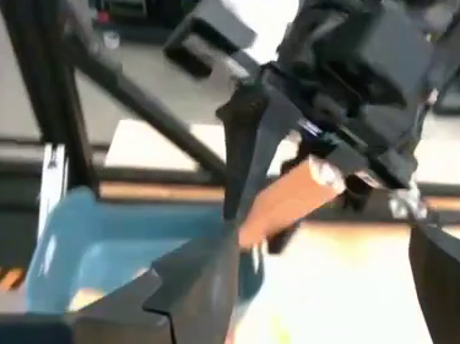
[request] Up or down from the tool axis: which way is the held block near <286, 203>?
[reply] down
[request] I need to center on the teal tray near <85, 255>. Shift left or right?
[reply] left
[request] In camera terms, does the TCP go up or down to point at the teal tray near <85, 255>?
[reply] down
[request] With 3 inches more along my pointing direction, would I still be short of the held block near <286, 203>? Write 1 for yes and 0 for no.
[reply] 1
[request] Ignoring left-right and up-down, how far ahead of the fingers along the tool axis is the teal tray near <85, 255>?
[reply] 10.7 inches
